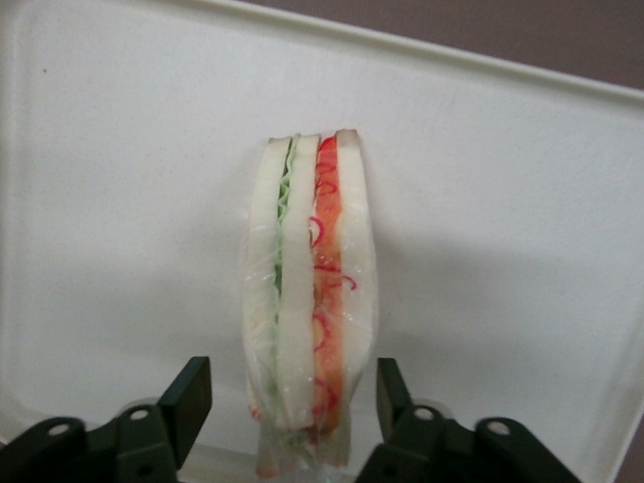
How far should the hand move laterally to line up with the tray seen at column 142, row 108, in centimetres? 8.3 left
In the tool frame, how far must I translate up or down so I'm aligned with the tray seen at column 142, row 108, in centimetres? 11.7 up
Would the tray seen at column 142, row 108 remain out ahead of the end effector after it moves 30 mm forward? Yes.
